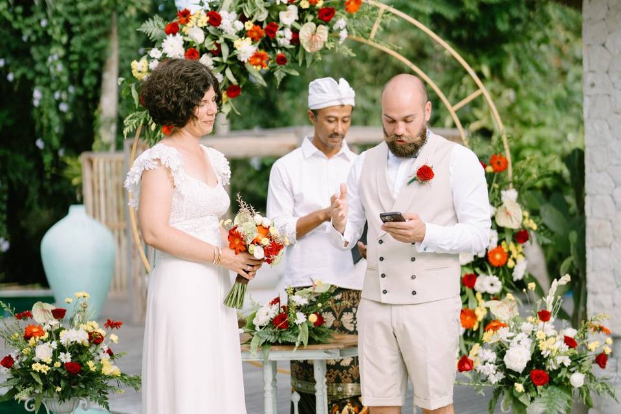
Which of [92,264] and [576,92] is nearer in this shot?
[92,264]

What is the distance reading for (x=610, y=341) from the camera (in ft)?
13.3

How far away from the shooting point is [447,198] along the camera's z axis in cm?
357

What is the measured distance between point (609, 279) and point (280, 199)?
2089 mm

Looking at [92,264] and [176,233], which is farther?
[92,264]

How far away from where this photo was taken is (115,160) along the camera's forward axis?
11.0 m

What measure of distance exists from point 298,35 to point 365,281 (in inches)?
82.5

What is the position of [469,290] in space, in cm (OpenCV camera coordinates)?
(103, 54, 575)

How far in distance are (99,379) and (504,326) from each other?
2.02 meters

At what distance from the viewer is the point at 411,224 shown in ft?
11.0

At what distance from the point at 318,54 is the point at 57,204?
8019 mm

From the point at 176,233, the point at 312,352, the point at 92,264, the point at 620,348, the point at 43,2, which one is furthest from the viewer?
the point at 43,2

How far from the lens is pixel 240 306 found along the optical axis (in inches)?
142

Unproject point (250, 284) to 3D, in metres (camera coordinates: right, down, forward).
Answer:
(-0.63, 0.81, 9.23)

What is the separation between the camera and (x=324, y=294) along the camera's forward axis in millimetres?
4270

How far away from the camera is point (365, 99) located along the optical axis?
1313 centimetres

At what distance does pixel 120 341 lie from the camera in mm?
8469

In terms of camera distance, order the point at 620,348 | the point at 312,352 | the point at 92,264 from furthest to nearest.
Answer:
the point at 92,264, the point at 620,348, the point at 312,352

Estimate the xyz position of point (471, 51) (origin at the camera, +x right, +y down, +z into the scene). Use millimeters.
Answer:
(2166, -2088, 11953)

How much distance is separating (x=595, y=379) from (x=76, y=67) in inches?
325

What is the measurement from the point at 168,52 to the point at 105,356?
1773 millimetres

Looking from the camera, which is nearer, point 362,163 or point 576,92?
point 362,163

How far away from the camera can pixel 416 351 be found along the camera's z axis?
11.6 ft
